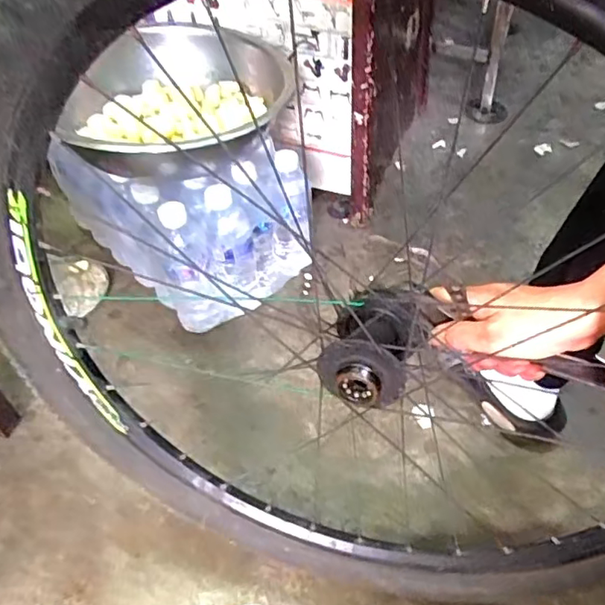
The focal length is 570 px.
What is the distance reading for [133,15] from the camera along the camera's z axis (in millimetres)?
334

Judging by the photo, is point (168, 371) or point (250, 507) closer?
point (250, 507)

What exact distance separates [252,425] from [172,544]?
164 mm

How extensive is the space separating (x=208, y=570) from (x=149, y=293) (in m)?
0.44

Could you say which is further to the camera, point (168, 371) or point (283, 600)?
point (168, 371)

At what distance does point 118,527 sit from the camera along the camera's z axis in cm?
71.8

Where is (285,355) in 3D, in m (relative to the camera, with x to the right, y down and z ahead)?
(-0.015, 0.078, 0.887)

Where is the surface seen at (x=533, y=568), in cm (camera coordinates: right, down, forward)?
(22.3, 25.5, 52.3)

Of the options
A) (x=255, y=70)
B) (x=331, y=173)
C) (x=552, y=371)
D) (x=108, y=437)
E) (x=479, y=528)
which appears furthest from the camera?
(x=331, y=173)

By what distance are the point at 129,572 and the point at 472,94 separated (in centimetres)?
118.3

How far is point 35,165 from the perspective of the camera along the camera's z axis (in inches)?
17.10

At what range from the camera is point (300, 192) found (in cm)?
87.0

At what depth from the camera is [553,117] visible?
4.171ft

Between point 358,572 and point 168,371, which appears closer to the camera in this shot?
point 358,572

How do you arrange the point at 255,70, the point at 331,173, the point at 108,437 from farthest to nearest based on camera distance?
the point at 331,173
the point at 255,70
the point at 108,437

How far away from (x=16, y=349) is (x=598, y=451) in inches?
27.13

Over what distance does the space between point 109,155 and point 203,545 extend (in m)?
0.46

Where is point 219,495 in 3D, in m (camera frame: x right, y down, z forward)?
(-0.077, 0.199, 0.628)

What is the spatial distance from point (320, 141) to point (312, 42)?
0.17 metres

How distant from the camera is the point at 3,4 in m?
0.34

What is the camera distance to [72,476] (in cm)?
75.3

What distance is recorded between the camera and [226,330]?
2.951 ft

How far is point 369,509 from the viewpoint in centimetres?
70.0
